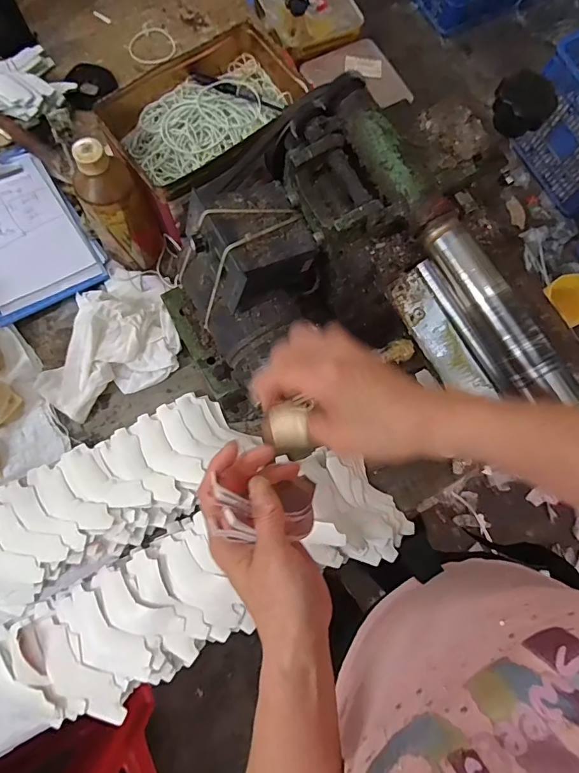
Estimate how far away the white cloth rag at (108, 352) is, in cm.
55.4
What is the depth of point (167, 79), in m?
0.51
